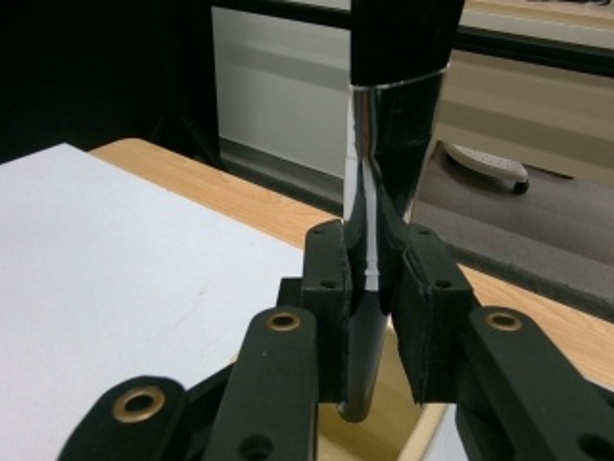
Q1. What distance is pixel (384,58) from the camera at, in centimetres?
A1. 6.1 centimetres.

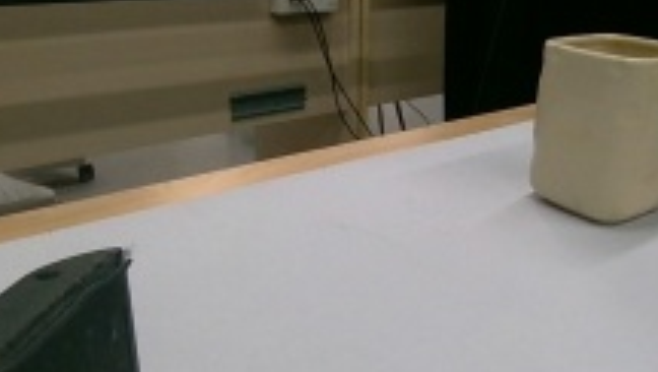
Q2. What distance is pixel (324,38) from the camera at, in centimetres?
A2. 168.0 centimetres.

